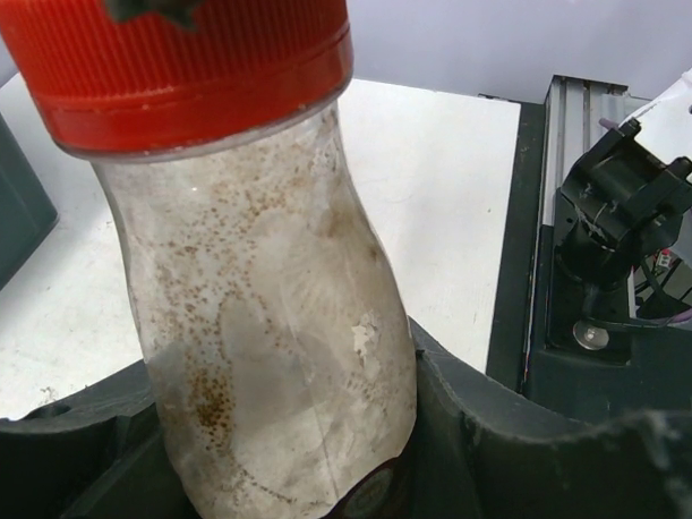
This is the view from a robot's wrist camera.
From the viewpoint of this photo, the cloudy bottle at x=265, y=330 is 7.2cm away.
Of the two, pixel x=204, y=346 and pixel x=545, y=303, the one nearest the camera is pixel x=204, y=346.
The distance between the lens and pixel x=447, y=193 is 54.4cm.
